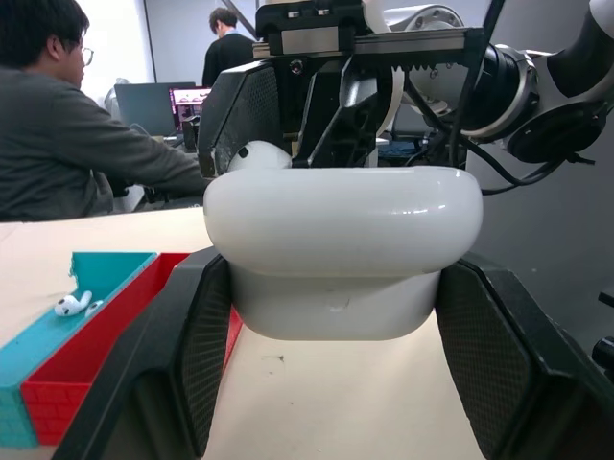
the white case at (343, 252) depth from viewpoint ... 7 centimeters
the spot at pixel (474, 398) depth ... 7 centimeters
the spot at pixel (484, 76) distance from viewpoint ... 25 centimeters
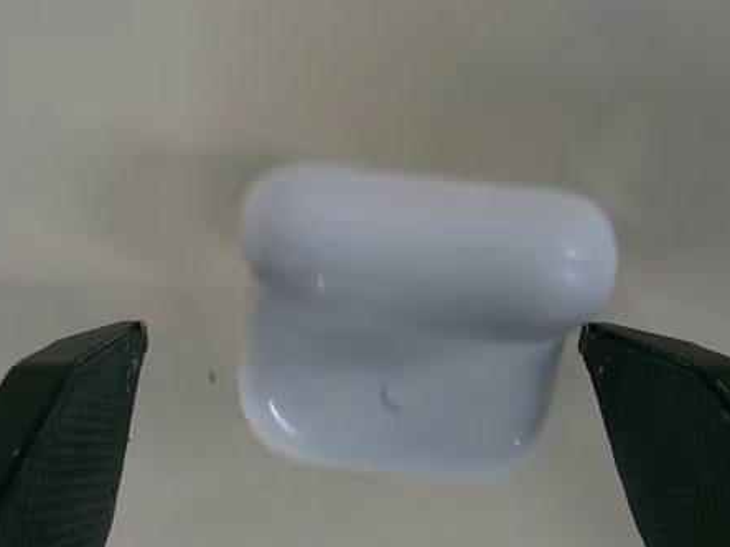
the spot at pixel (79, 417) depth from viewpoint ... 7 centimeters
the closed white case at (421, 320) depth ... 9 centimeters
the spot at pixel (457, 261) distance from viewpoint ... 9 centimeters
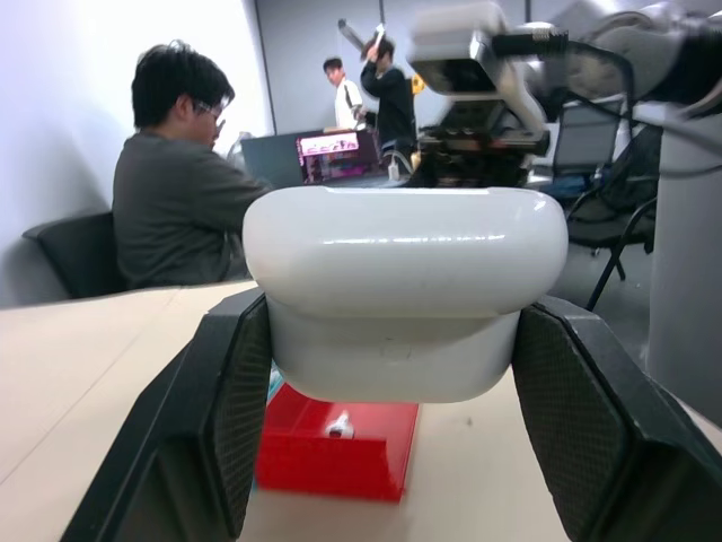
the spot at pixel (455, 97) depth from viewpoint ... 26 centimeters
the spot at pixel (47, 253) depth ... 92 centimeters
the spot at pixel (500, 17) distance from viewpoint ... 21 centimeters
